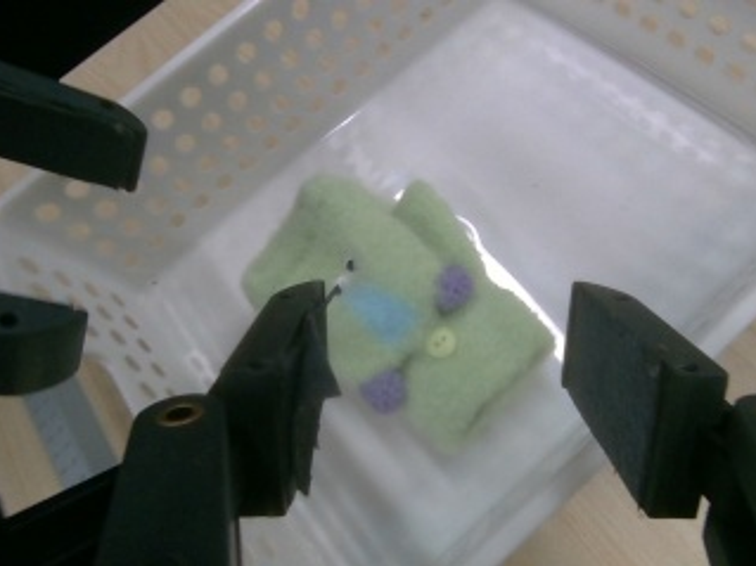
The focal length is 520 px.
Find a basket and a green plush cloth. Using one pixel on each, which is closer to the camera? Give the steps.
Basket: pixel (652, 140), depth ≈ 23.7 cm
Green plush cloth: pixel (437, 339), depth ≈ 18.8 cm
Depths: 18.8 < 23.7
Closer: green plush cloth
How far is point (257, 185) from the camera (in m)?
0.272
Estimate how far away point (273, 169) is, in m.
0.273
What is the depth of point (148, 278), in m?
0.263
